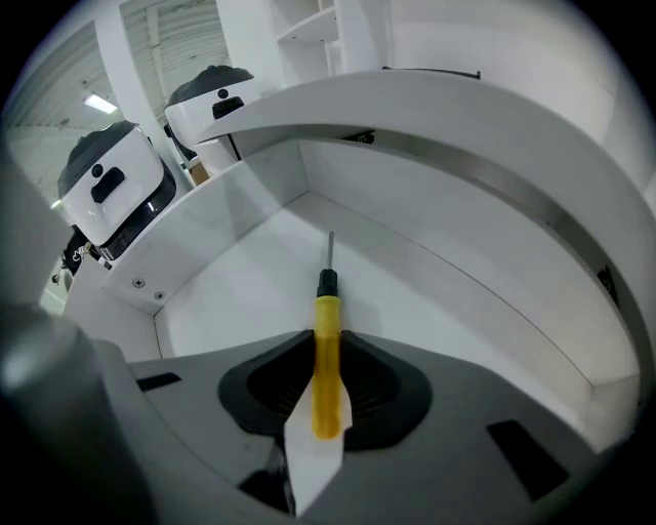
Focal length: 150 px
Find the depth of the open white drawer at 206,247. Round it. Around 14 centimeters.
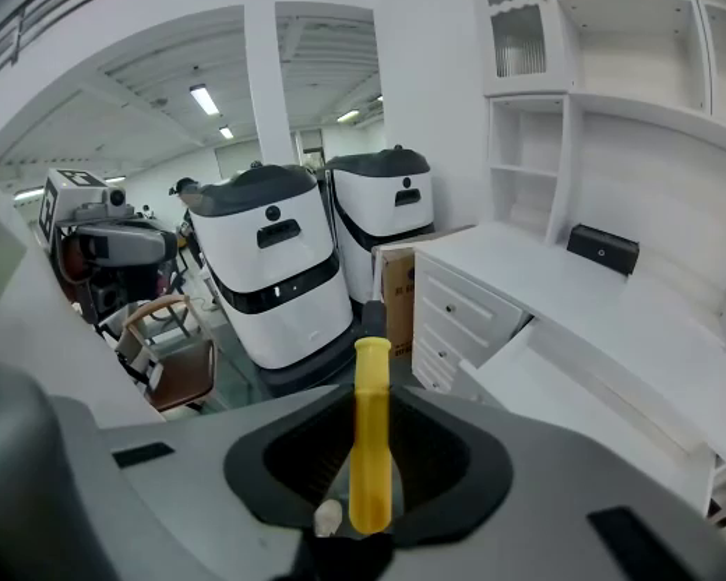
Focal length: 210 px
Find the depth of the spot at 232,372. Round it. Around 128 centimeters.
